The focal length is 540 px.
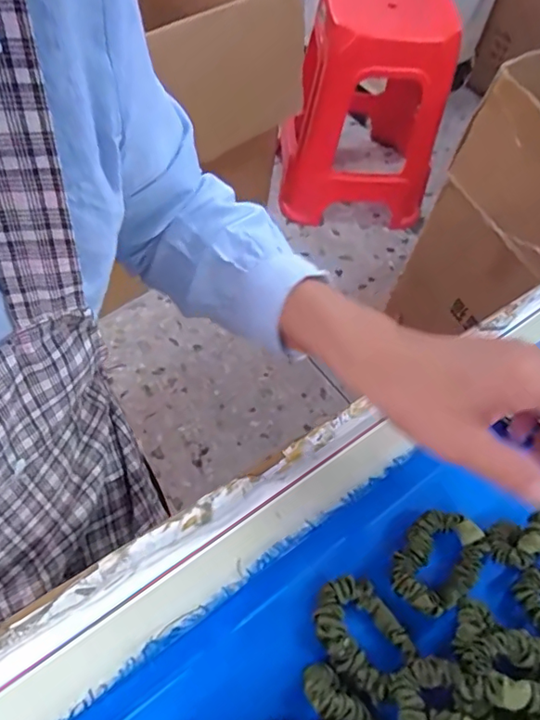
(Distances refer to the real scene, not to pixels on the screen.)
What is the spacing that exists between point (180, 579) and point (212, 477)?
81.6 centimetres

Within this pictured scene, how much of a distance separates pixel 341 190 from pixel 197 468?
2.925 feet

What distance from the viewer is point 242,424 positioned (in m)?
1.175

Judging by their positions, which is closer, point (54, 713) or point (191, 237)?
point (54, 713)

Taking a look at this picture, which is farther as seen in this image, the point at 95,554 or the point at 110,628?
the point at 95,554

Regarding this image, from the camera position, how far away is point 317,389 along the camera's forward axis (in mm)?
1243

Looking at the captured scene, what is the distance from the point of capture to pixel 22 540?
375 millimetres

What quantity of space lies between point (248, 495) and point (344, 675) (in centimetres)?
11.9

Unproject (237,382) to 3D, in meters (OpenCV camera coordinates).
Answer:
(-0.074, 0.054, 1.235)

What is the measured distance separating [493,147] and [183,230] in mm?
737

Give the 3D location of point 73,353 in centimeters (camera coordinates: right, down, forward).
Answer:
(-10.7, -0.3, 28.9)

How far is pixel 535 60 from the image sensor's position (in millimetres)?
1229

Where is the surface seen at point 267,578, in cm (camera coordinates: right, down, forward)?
(-0.2, 13.4, 32.2)

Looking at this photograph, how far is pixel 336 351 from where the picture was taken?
315mm

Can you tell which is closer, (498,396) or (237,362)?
(498,396)

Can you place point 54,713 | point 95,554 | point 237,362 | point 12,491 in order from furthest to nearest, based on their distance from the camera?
point 237,362, point 95,554, point 12,491, point 54,713

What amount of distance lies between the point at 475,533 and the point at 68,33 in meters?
0.342

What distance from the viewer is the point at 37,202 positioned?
224mm

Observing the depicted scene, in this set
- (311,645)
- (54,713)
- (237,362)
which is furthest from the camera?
(237,362)

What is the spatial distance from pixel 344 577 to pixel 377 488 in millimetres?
69

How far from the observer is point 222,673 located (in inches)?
11.31

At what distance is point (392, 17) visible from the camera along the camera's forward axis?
1312mm

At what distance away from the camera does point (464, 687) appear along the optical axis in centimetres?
26.5
